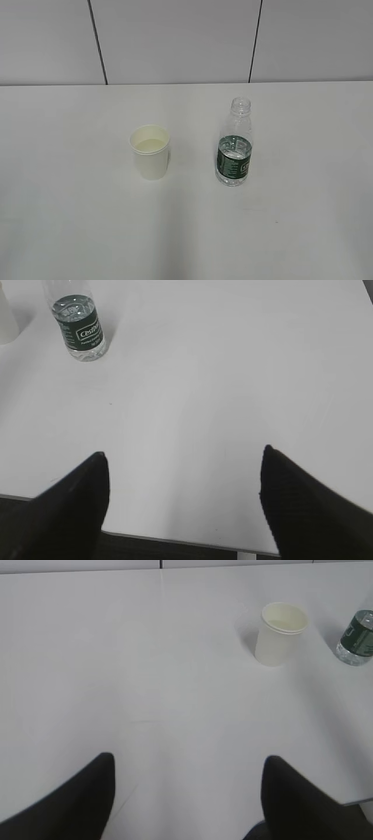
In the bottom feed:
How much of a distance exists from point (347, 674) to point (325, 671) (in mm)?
37

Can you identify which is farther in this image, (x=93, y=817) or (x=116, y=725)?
(x=116, y=725)

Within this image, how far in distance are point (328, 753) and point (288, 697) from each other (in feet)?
0.325

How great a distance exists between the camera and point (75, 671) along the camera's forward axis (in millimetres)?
450

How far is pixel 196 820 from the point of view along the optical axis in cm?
31.9

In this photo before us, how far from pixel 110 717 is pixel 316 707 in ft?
0.999

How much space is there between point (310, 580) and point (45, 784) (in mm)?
678

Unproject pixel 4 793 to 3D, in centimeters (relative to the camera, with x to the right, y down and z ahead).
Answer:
(-20.4, 11.6, 32.4)

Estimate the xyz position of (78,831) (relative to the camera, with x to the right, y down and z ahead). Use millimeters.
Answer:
(-30, 39, 80)

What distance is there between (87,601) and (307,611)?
0.448 meters

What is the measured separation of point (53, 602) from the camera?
1.840 ft

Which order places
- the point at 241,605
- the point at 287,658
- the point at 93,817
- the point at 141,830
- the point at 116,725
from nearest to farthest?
the point at 93,817, the point at 141,830, the point at 116,725, the point at 287,658, the point at 241,605

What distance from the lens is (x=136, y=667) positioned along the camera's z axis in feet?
1.525

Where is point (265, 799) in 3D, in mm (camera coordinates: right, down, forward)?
(30, 41, 108)

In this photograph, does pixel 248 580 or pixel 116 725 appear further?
pixel 248 580

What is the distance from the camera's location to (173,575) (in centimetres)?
65.5

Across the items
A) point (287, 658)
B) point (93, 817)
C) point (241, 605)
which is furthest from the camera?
point (241, 605)

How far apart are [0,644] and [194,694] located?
33.2cm

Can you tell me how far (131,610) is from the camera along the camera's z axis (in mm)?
563

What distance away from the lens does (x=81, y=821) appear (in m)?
0.082

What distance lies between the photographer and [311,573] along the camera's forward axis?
70.3 cm

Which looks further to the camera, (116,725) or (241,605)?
(241,605)

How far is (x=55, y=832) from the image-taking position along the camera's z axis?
0.221 feet
